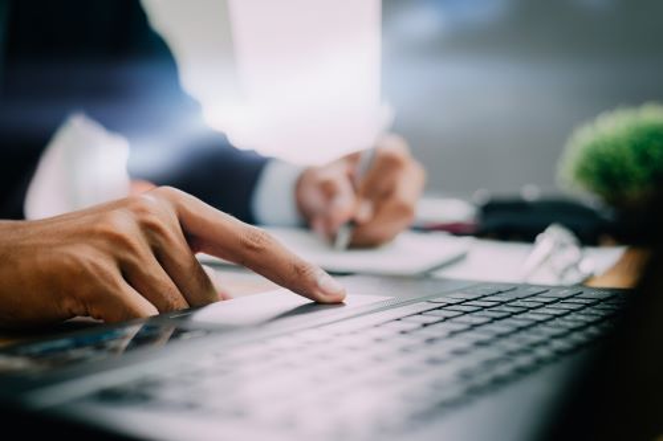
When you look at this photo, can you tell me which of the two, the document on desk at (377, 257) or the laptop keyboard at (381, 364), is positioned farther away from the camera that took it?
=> The document on desk.
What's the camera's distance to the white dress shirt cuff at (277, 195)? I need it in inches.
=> 42.3 inches.
